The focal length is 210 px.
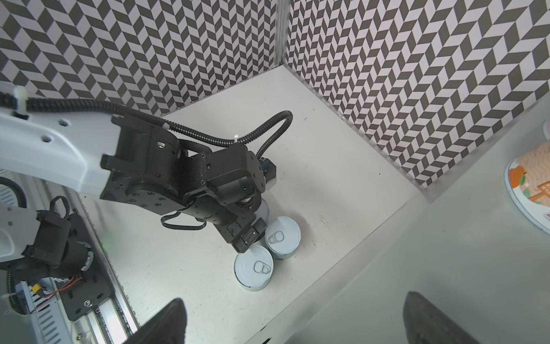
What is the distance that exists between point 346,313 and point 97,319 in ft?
1.594

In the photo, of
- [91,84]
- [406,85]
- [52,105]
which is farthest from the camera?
[91,84]

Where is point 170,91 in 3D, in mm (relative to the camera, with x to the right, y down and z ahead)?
(-311, -222, 687)

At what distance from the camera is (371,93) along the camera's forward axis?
23.63 inches

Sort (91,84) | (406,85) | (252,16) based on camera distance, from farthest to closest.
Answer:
(252,16)
(91,84)
(406,85)

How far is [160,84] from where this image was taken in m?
0.657

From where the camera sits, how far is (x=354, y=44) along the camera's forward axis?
0.593 meters

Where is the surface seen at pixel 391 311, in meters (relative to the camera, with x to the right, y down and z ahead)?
(0.068, 0.077, 0.115)

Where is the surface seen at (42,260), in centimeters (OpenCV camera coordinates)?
(-34.8, 12.7, 33.4)

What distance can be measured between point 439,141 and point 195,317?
0.651 meters

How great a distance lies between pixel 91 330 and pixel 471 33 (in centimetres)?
85.0

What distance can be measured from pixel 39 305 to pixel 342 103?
834 mm

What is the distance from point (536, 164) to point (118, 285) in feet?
1.981

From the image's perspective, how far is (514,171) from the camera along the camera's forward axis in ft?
0.551

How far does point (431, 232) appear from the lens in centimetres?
14.3

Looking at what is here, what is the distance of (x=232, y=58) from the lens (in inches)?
29.62

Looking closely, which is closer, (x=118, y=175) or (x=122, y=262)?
(x=118, y=175)

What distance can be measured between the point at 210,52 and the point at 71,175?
1.969ft

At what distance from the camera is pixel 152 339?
73 mm

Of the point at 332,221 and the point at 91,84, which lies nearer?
the point at 332,221

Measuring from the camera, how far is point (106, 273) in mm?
424

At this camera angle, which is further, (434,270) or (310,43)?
(310,43)

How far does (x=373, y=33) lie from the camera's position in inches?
21.37
